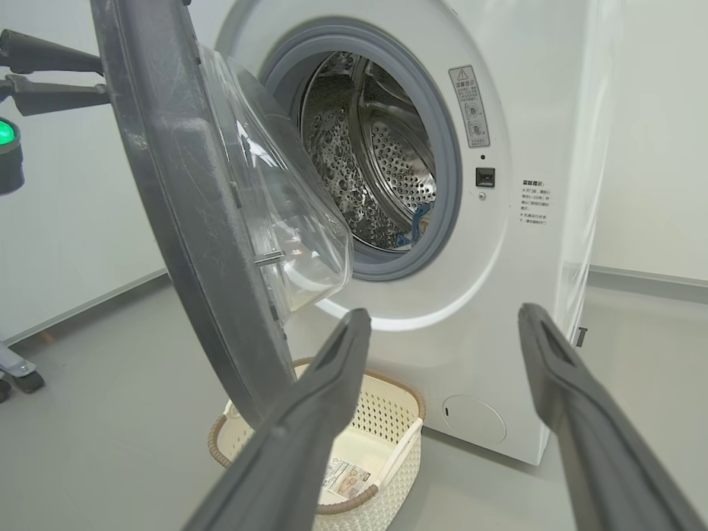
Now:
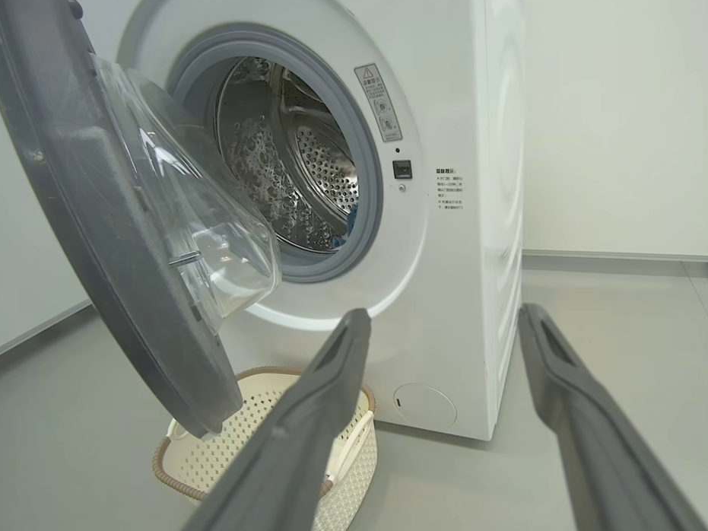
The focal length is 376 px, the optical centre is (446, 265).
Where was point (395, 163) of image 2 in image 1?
[479, 170]
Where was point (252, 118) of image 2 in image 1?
[332, 111]
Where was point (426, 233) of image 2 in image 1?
[502, 245]
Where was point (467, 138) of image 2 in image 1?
[562, 150]
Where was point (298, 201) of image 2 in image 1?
[366, 196]
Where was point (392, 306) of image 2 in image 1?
[456, 314]
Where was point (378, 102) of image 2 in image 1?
[469, 105]
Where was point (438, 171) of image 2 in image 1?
[525, 183]
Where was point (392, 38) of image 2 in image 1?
[495, 39]
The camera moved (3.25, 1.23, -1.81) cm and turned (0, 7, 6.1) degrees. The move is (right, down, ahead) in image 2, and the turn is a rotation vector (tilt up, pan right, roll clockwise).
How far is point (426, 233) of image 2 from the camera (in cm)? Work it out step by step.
Same point in image 1: (502, 245)
Lens distortion: small
With the camera's turn undone = (502, 245) rotated by (0, -7, -6.1) degrees = (453, 242)
Parallax in x = 453 - 426 = 27 px
Pixels from centre = 453 - 446 = 7 px
Depth = (focal length * move right - pixels from centre * move ahead) / parallax = (376 * 3.25 - 7 * (-1.81)) / 27 = (1222 - (-12.67)) / 27 = 1234.67 / 27 = 45.7 cm
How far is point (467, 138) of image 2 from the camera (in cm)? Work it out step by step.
Same point in image 1: (562, 150)
Lens distortion: small
With the camera's turn undone = (562, 150) rotated by (0, -7, -6.1) degrees = (501, 144)
Parallax in x = 501 - 467 = 34 px
Pixels from centre = 501 - 446 = 55 px
Depth = (focal length * move right - pixels from centre * move ahead) / parallax = (376 * 3.25 - 55 * (-1.81)) / 34 = (1222 - (-99.55)) / 34 = 1321.55 / 34 = 38.9 cm
